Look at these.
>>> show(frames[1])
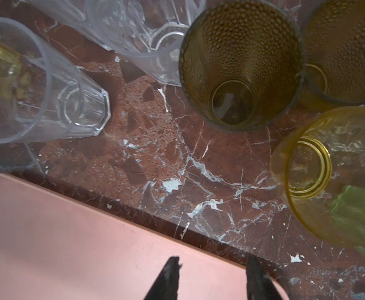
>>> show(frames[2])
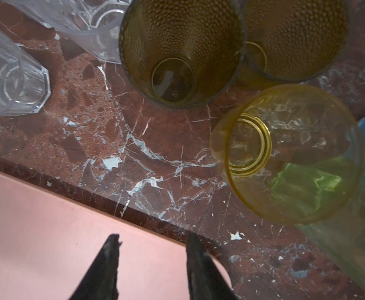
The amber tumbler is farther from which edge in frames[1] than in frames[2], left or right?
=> left
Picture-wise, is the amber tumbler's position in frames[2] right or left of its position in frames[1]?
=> left
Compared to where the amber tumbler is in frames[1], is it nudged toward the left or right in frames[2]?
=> left
